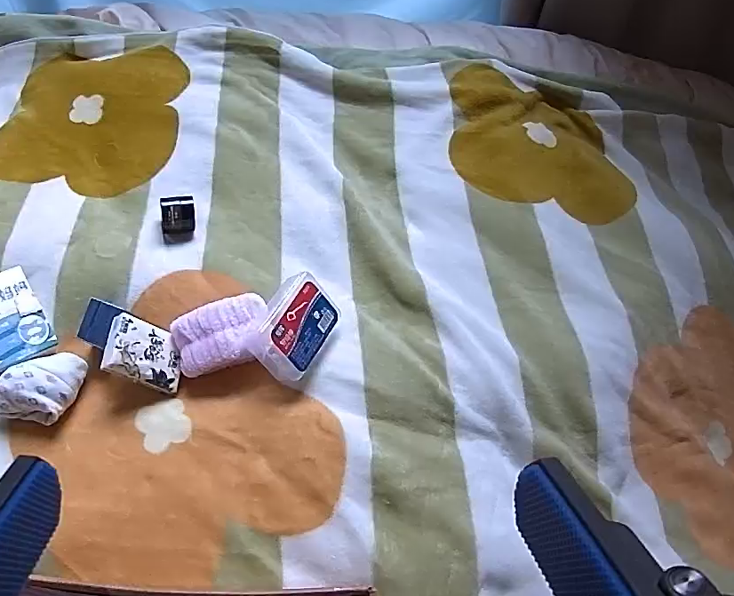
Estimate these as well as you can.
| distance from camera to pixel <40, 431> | 0.362 metres |
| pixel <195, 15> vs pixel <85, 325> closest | Pixel <85, 325> |
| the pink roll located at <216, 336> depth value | 0.400 metres |
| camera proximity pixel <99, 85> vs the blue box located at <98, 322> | The blue box located at <98, 322> |
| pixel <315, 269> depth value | 0.489 metres |
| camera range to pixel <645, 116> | 0.689 metres |
